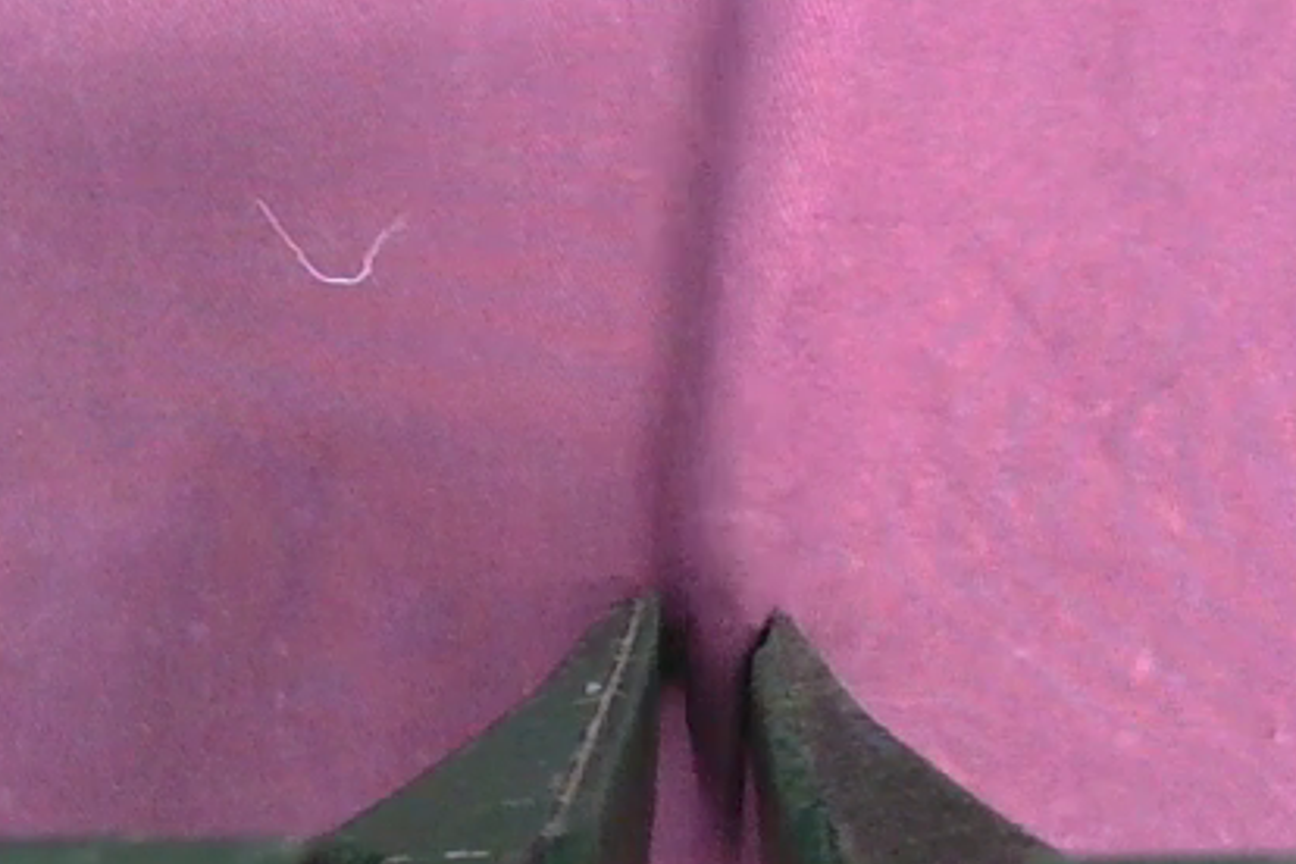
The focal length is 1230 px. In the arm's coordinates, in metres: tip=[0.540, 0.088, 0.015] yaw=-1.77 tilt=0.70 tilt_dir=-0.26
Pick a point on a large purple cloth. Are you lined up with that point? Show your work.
Large purple cloth: pixel (1178, 314)
Where the gripper would land if it went straight down: (698, 636)
Gap right in the image ≈ 0.055 m
Gap up in the image ≈ 0.039 m
Image right, in the arm's axes = (cos(yaw), sin(yaw)) = (cos(-1.77), sin(-1.77)) = (-0.198, -0.980)
Image up, in the arm's axes = (-sin(yaw), cos(yaw)) = (0.980, -0.198)
Move = gap right * image right + gap up * image up = 0.055 * (-0.198, -0.980) + 0.039 * (0.980, -0.198) = (0.027, -0.062) m
Goal = tip + move = (0.540, 0.088) + (0.027, -0.062) = (0.567, 0.026) m
Length of the move = sqrt(0.027^2 + (-0.062)^2) = 0.068 m
Lined up (within 0.02 m)? 0.068 >= 0.02, so no
